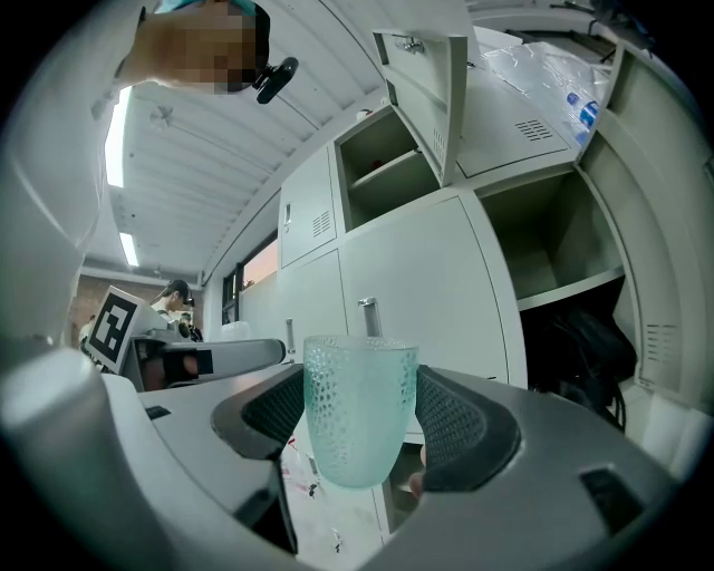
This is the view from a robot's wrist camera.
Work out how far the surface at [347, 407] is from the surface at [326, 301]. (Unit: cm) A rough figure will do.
36 cm.
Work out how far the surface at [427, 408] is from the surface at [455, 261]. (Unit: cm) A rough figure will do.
25 cm.
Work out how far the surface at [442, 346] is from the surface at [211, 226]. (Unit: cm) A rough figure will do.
322 cm.
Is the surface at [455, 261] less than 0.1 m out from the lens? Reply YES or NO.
NO.
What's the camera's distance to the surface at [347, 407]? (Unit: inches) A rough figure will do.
3 in.
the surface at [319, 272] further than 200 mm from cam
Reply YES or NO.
YES.
